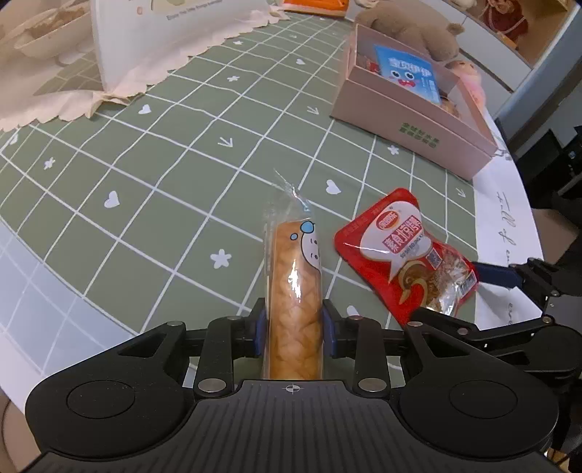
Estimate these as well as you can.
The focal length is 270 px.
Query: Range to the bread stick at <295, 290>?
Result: The distance between the camera and the bread stick at <295, 290> comes out to 131mm.
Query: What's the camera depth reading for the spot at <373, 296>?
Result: From the viewpoint of this photo, the spot at <373, 296> is 192mm away.
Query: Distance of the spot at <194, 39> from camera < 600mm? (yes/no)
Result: yes
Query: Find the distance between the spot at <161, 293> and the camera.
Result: Looking through the camera, the spot at <161, 293> is about 158mm away.
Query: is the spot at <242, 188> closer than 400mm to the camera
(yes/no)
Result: yes
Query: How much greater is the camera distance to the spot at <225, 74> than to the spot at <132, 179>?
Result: In this image, the spot at <225, 74> is behind the spot at <132, 179> by roughly 84mm.
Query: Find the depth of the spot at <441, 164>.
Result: The z-distance from the camera to the spot at <441, 164> is 287mm.
